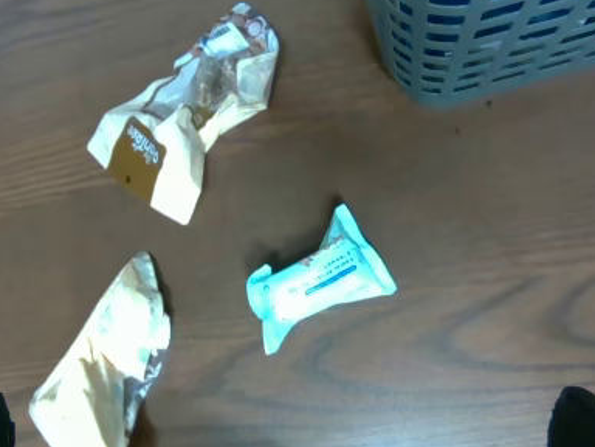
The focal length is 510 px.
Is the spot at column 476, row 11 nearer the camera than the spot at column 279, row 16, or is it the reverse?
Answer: The spot at column 476, row 11
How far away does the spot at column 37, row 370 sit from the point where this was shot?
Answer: 18.7 inches
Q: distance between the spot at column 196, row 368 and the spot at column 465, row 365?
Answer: 9.3 inches
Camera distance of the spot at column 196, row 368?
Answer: 18.0 inches
